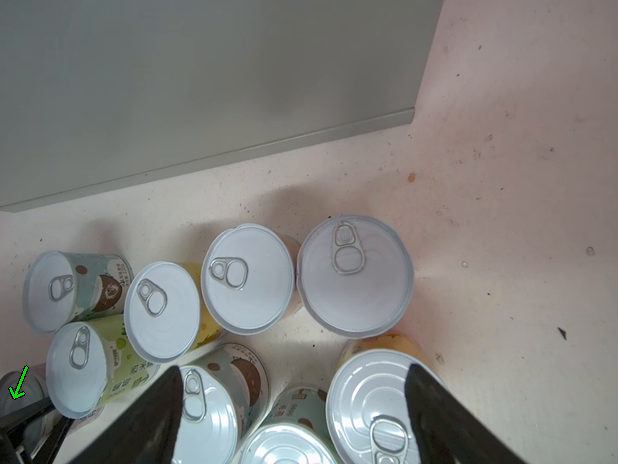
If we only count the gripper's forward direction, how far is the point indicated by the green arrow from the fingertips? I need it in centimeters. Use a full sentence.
The forward offset of the point indicated by the green arrow from the gripper's fingertips along the gripper's axis is 9 centimeters.
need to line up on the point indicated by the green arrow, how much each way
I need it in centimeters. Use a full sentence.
The horizontal and vertical correction to target the point indicated by the green arrow is 26 centimeters left and 15 centimeters down.
